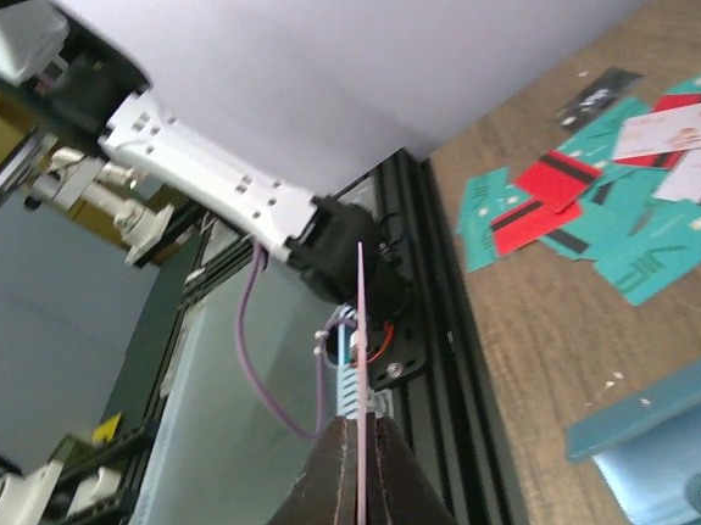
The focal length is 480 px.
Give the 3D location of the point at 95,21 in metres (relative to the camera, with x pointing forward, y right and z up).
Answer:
(0.620, -0.331, 0.314)

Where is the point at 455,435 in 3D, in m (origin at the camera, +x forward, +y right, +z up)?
(0.388, 0.086, -0.143)

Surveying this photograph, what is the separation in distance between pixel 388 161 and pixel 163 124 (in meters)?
0.398

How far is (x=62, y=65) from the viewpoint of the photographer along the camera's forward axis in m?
0.419

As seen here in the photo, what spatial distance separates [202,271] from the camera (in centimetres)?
103.9

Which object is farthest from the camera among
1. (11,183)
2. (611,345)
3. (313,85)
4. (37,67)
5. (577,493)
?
(11,183)

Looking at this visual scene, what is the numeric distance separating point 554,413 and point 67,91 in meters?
0.469

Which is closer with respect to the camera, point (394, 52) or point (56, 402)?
point (394, 52)

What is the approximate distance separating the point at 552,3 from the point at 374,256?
0.425m

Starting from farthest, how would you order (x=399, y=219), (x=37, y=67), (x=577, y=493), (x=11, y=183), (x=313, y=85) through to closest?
1. (x=11, y=183)
2. (x=313, y=85)
3. (x=399, y=219)
4. (x=37, y=67)
5. (x=577, y=493)

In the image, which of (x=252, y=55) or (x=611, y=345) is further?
(x=252, y=55)

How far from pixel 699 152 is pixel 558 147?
137 millimetres

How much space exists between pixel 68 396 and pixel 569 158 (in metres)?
3.429

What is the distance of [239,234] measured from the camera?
992mm

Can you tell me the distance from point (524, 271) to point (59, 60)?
0.458m

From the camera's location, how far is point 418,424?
1.371ft

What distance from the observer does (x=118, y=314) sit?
11.757 ft

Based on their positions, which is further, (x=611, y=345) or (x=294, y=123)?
(x=294, y=123)

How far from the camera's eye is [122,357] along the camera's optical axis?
3438mm

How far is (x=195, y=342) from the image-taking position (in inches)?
33.00

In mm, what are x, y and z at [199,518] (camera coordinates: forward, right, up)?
(546, -177, -299)

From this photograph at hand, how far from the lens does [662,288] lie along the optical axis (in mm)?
343

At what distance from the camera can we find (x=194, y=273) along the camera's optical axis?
1.067 meters
